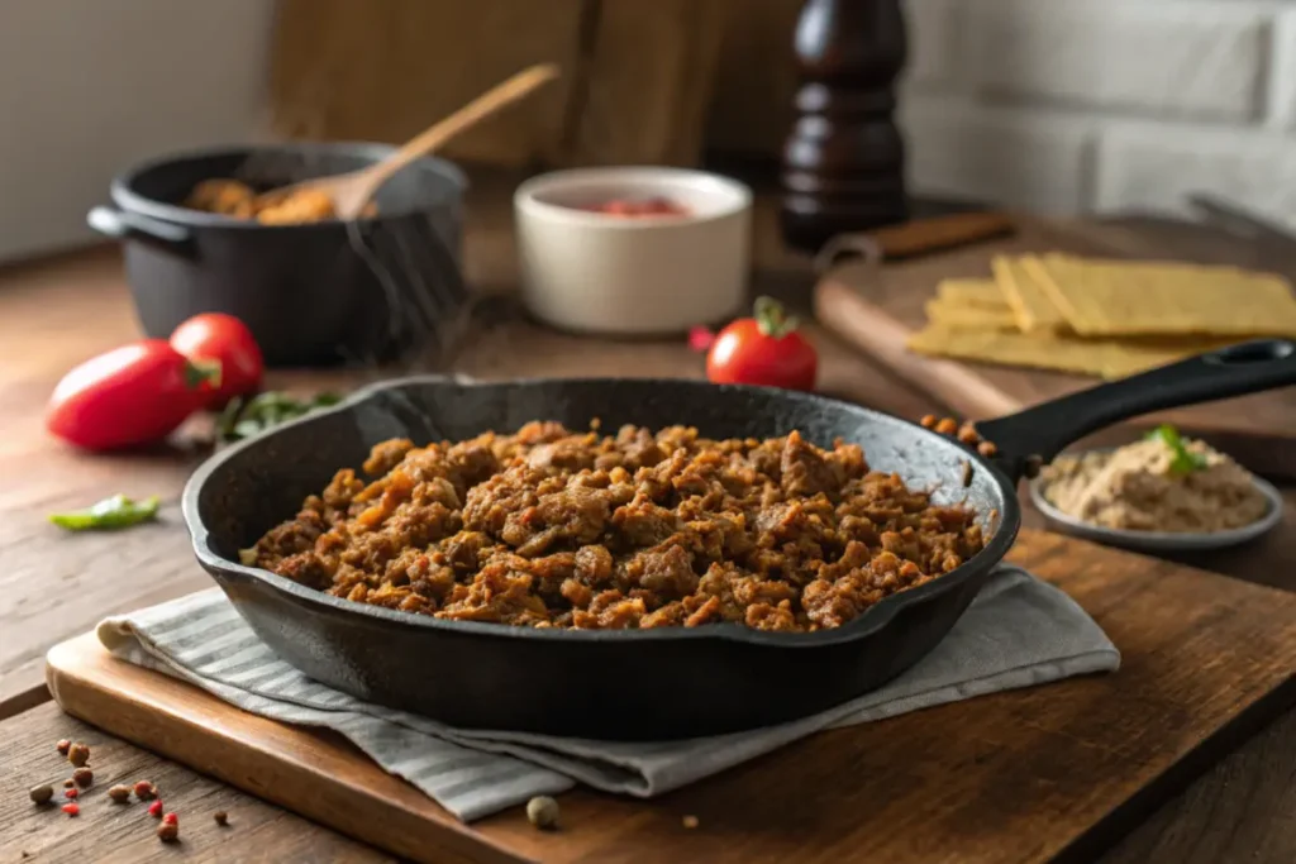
(1) quick q: the cooked ground meat at (616, 531) farther from cam than the black cooking pot at (299, 261)? (Y/N)
Solution: N
(2) In this picture, how far from the camera is the spot at (12, 328)? Reply in plain English.
Solution: The depth is 127.8 centimetres.
(3) Range to the white ceramic bowl at (633, 251)? Reply in plain English.
Solution: About 124.1 centimetres.
(4) Is the red tomato at (127, 396) farther from the camera than the striped kitchen towel at (635, 768)? (Y/N)
Solution: Y
